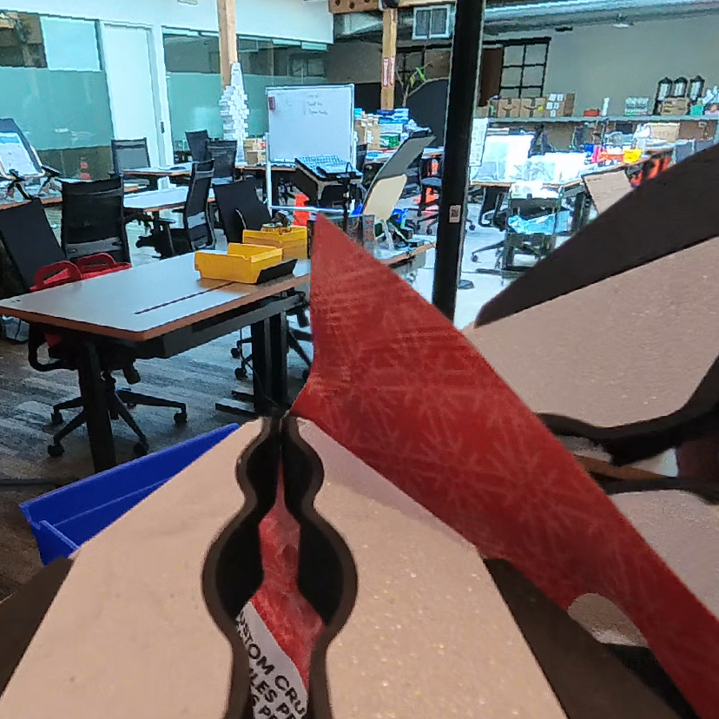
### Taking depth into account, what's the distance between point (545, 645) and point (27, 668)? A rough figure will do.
6 centimetres

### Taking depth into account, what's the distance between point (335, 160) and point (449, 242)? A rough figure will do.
191 centimetres

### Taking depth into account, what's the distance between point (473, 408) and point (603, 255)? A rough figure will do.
4 centimetres

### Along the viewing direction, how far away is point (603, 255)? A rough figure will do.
12 centimetres

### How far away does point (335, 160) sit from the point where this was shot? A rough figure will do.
324 centimetres

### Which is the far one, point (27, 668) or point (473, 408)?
point (473, 408)

